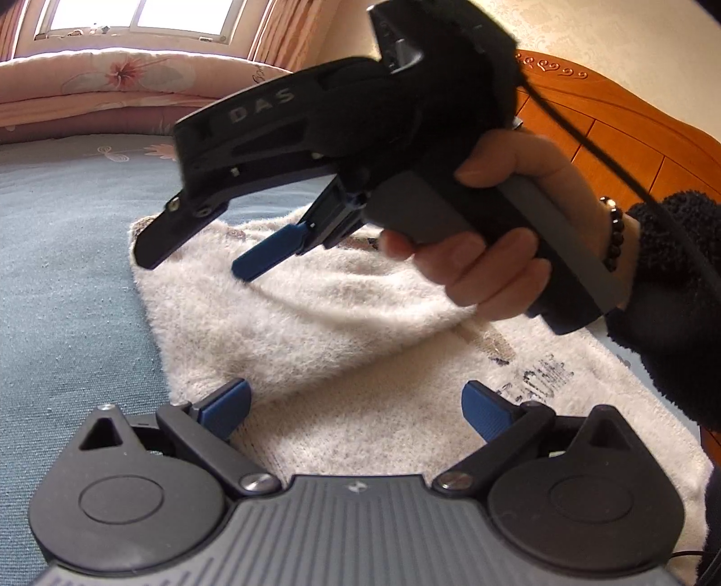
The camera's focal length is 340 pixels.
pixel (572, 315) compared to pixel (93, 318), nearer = pixel (572, 315)
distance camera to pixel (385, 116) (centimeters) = 10.9
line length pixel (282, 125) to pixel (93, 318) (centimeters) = 16.6
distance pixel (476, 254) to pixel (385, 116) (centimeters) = 6.5
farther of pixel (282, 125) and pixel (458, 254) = pixel (458, 254)
